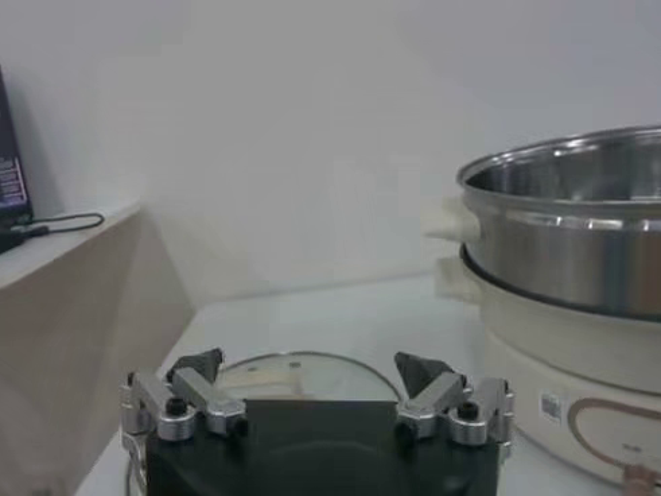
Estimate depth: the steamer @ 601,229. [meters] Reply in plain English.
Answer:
The camera is 0.279 m from the steamer @ 601,229.
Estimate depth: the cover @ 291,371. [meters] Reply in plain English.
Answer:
The camera is 0.539 m from the cover @ 291,371.
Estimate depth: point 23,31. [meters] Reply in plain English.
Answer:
The camera is 0.662 m from point 23,31.
